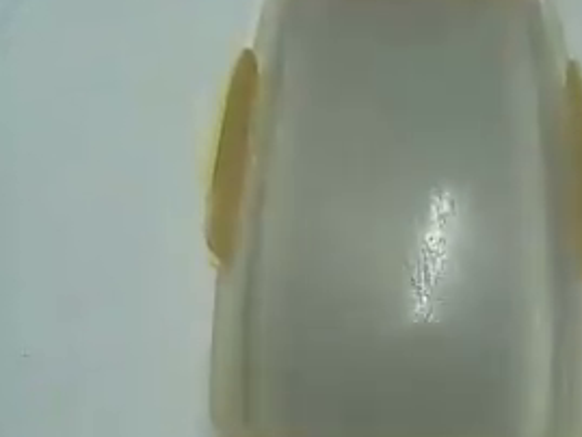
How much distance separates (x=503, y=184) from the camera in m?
0.133

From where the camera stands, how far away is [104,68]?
0.189m

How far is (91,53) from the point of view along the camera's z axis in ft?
0.642

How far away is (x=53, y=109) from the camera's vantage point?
19.0 centimetres

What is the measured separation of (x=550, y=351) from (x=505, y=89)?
9.0cm

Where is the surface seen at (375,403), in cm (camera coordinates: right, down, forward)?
(2.3, 5.3, 12.2)

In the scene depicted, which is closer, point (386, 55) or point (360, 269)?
point (360, 269)

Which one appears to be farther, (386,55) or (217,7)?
(217,7)

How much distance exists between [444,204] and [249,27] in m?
0.107

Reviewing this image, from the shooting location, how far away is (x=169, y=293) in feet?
0.486

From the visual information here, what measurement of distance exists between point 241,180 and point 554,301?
0.347 feet

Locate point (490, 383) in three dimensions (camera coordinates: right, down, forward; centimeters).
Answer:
(5.6, 4.8, 11.7)

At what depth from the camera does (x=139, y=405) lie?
0.140 meters

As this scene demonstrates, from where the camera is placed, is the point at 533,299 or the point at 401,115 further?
the point at 401,115

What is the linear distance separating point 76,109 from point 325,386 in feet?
0.513

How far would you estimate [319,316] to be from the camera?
0.134 meters

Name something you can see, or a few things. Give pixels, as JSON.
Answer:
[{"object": "clear plastic container", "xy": [407, 232]}]

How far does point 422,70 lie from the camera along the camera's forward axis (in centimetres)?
15.1
